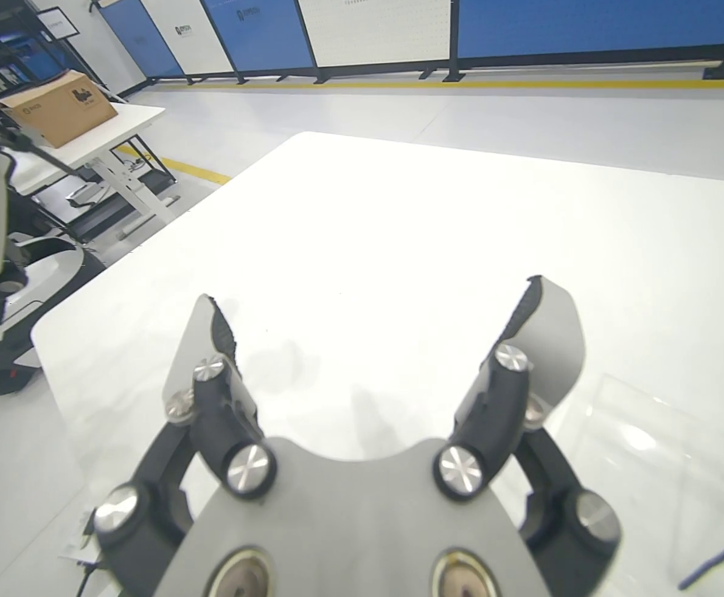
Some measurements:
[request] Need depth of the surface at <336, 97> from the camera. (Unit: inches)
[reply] 86.9 in.
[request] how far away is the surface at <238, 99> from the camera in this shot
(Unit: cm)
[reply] 272.0 cm.
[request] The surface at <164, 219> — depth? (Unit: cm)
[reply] 169.6 cm.
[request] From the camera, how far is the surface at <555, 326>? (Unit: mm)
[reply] 80 mm.
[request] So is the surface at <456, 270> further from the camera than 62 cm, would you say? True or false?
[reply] False.
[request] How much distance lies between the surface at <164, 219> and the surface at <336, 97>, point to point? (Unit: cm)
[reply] 166.7 cm.
